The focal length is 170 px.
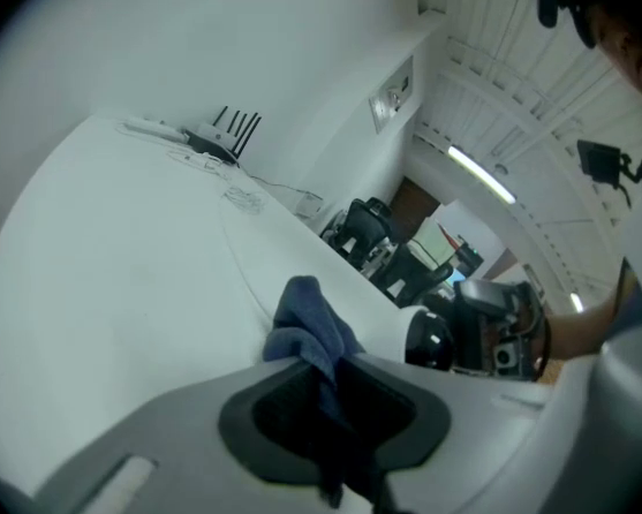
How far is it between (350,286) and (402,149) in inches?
130.42

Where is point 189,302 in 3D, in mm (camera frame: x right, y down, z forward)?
(-111, 37, 122)

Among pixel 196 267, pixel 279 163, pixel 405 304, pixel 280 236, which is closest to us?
pixel 196 267

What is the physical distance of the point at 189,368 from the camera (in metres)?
0.084

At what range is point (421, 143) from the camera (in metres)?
2.706

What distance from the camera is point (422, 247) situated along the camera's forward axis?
1181mm

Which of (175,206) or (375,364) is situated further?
(175,206)

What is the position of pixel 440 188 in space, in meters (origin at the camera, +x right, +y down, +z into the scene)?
(2.612, -1.544, 3.252)

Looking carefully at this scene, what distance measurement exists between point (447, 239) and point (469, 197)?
2.862 meters

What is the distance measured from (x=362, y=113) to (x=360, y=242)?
115.9 cm

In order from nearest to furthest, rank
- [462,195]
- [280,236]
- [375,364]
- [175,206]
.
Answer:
[375,364] → [175,206] → [280,236] → [462,195]

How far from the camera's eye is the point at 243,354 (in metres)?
0.118

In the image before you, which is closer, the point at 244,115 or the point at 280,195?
the point at 244,115

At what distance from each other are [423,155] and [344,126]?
2926 mm

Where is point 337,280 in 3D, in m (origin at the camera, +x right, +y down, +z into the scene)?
(0.033, 0.048, 0.348)

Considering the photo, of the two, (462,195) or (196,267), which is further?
(462,195)

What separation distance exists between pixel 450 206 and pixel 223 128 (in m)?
4.517

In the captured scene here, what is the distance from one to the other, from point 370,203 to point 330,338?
5.729ft

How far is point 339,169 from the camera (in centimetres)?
134.8

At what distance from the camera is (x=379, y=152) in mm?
1641

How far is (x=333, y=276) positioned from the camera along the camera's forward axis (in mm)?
357

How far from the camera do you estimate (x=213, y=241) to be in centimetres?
20.6

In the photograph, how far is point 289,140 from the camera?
91.2cm
